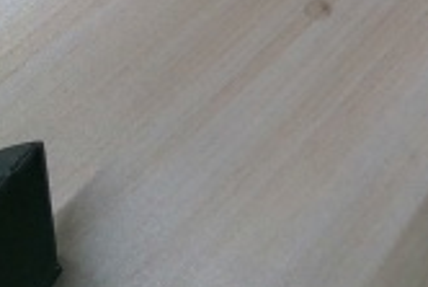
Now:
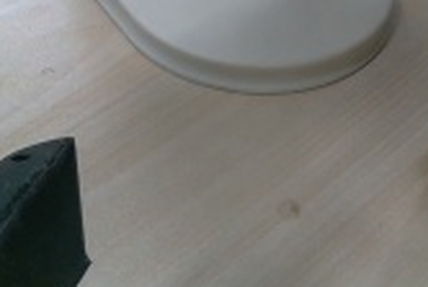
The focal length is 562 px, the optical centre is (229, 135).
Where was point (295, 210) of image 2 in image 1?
[326, 10]
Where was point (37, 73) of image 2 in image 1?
out of view
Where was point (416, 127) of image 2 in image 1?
out of view
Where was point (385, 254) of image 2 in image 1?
out of view
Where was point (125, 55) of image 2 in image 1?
out of view
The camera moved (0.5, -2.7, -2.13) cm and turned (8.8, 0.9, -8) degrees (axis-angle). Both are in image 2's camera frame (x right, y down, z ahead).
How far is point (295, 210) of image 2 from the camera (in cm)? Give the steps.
In image 1: (326, 10)
Lens distortion: small
Without the rotation = (326, 10) rotated by (-8.8, -0.9, 8) degrees = (325, 112)
Shift in y = 112 - 210 = -98 px
Pixels from centre = 112 - 135 = -23 px
Depth = (focal length * move down - pixels from centre * move ahead) / shift = (562 * (-2.7) - (-23) * (-2.13)) / (-98) = (-1517.4 - 48.99) / (-98) = -1566.39 / (-98) = 16.0 cm
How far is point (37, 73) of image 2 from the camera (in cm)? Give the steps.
In image 1: out of view, so can't triangulate
Depth ~ 17.8 cm
